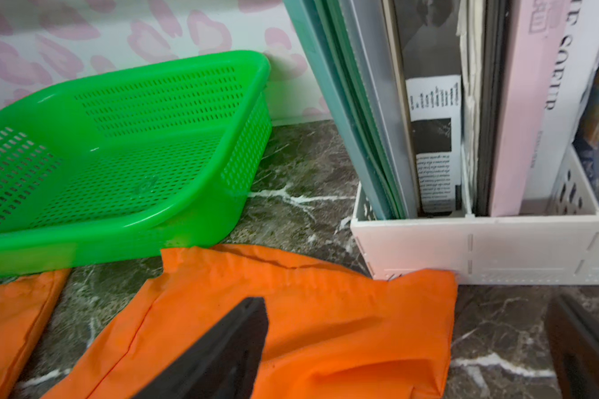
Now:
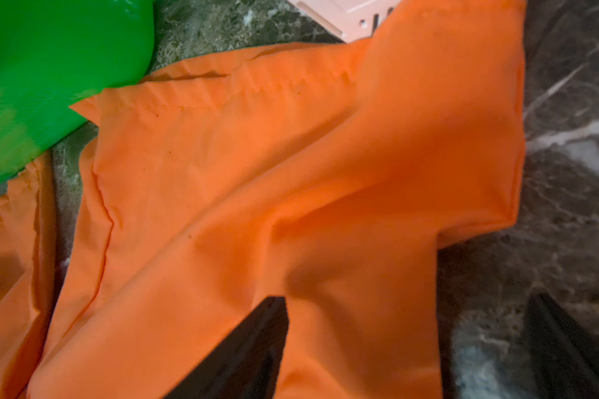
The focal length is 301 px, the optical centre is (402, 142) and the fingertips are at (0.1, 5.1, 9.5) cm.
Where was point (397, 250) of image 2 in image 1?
out of view
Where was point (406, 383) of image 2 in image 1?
out of view
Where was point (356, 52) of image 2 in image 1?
[379, 286]
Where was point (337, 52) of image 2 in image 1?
[368, 282]
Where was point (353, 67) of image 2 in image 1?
[376, 294]
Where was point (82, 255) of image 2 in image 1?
[80, 375]
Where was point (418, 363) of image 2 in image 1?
out of view
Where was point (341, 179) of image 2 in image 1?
[360, 355]
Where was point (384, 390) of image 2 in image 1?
out of view
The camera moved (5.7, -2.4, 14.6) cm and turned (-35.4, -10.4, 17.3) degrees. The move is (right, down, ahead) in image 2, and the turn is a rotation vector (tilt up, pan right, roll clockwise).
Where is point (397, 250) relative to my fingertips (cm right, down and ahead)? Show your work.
In image 1: out of view, so can't triangulate
Depth ≈ 9.9 cm
Right of the camera ≈ -0.2 cm
Down from the camera ≈ 3.3 cm
Offset = (right, down, depth) - fingertips = (-0.2, 3.3, 9.9) - (0.1, 5.1, 9.5) = (-0.3, -1.8, 0.4) cm
Between the fingers? maybe
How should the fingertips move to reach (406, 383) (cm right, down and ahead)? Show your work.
In image 1: out of view, so can't triangulate
Depth ≈ 10.1 cm
Right of the camera ≈ 0.1 cm
Down from the camera ≈ 7.6 cm
Offset = (right, down, depth) - fingertips = (0.1, 7.6, 10.1) - (0.1, 5.1, 9.5) = (0.0, 2.5, 0.6) cm
Between the fingers? no
